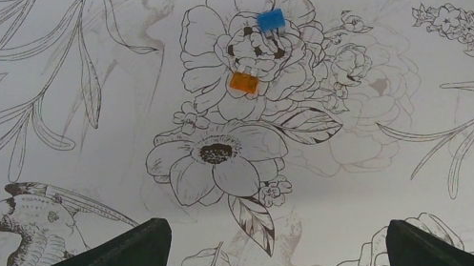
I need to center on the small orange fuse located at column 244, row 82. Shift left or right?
left
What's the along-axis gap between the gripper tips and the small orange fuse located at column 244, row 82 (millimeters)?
147
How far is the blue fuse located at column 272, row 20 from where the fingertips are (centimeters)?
18.3
